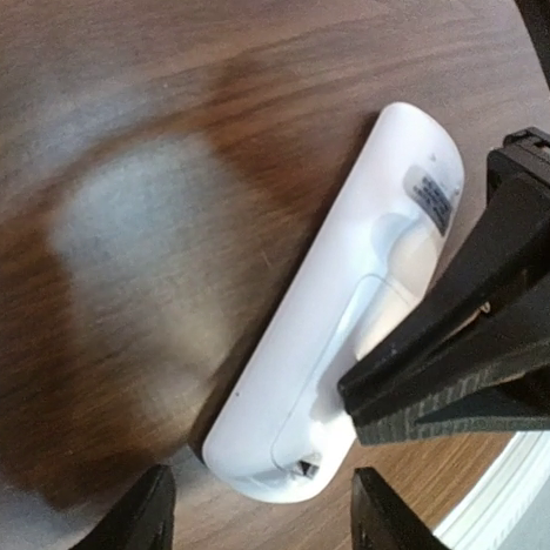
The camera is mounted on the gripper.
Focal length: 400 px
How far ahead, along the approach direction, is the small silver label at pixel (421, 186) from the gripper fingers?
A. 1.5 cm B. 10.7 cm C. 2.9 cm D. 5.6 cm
D.
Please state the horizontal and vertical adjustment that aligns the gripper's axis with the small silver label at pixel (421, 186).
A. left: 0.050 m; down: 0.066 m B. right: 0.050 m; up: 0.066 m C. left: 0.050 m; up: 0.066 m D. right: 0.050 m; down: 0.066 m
B.
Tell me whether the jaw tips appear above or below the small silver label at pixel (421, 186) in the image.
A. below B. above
A.
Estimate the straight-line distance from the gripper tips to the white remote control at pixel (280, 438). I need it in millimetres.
14 mm
